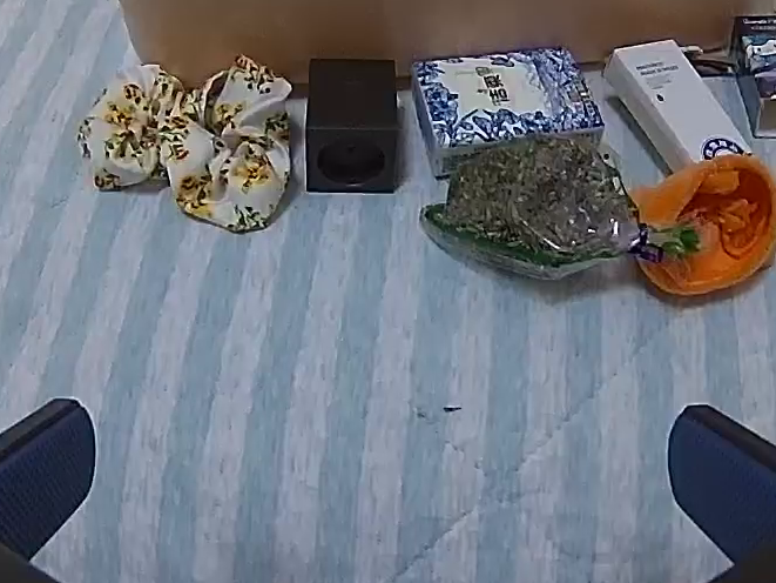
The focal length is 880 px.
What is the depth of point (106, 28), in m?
0.365
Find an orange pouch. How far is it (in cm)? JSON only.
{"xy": [717, 227], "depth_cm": 28.5}
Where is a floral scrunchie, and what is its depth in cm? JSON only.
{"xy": [191, 145], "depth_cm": 30.1}
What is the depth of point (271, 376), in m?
0.270
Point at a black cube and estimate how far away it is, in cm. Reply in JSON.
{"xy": [350, 140], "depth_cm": 30.3}
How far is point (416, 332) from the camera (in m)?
0.280
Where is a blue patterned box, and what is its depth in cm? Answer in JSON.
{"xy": [508, 109], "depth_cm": 31.4}
